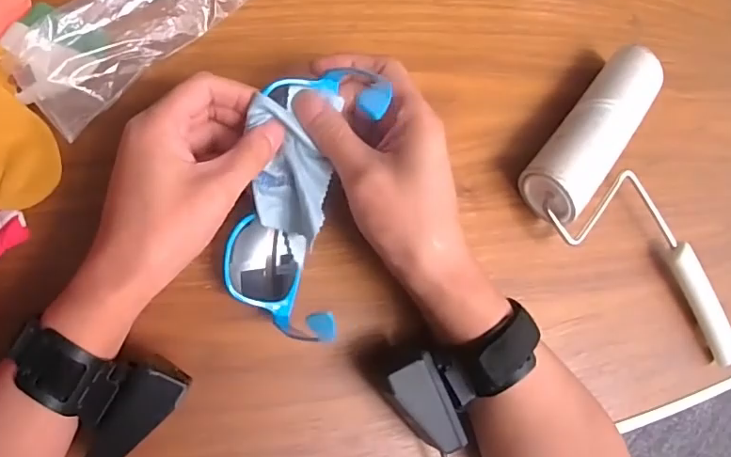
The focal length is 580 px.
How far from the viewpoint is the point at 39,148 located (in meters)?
0.296

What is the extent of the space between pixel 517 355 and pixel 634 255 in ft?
0.623

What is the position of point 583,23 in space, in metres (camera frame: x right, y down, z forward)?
(0.198, -0.167, 0.456)

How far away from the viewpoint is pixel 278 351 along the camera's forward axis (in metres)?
0.334

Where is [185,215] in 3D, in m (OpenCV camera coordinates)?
(-0.086, -0.006, 0.267)

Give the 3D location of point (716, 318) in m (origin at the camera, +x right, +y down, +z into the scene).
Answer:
(0.306, 0.075, 0.422)

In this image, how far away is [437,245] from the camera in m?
0.302

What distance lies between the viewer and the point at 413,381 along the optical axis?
12.37 inches

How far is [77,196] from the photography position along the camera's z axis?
0.311 meters

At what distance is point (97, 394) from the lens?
262mm

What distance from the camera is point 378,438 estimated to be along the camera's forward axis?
346mm

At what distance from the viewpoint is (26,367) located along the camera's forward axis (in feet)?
0.765

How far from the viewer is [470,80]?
16.00 inches
